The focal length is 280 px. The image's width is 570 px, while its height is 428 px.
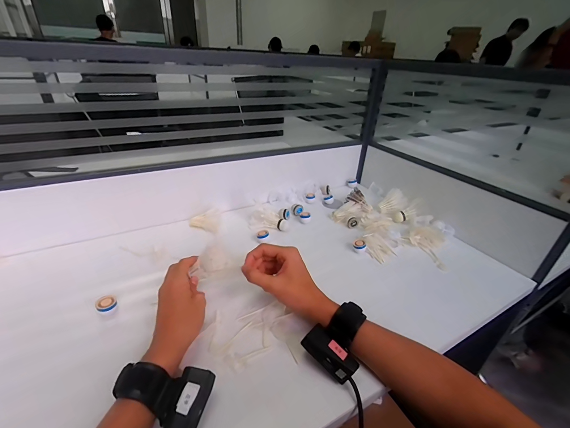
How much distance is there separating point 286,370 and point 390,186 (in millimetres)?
628

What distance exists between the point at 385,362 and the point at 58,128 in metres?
0.828

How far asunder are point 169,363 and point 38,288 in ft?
0.947

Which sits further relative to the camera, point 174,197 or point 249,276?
point 174,197

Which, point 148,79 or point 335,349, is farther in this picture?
point 148,79

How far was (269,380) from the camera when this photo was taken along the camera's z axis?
0.345m

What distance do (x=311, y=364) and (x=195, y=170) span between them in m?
0.521

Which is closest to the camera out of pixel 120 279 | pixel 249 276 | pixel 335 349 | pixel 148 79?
pixel 335 349

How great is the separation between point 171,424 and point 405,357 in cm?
26.5

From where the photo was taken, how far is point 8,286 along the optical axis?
43.4cm

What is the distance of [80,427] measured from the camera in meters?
0.366

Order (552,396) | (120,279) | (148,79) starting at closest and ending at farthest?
1. (120,279)
2. (148,79)
3. (552,396)

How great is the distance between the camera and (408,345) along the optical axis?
33.9cm

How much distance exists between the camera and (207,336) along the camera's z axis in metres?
0.391

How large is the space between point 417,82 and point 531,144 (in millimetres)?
374

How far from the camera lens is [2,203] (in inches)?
21.20

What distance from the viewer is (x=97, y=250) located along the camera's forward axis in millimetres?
541

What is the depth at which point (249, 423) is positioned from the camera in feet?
1.032

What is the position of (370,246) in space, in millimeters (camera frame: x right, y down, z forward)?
(178, 68, 578)

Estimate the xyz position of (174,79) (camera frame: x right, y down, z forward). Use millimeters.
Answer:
(-285, -346, 711)

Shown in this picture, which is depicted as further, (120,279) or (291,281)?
(120,279)

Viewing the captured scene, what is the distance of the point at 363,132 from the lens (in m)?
0.822

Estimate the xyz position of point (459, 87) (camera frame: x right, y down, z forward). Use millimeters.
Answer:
(395, -287, 629)
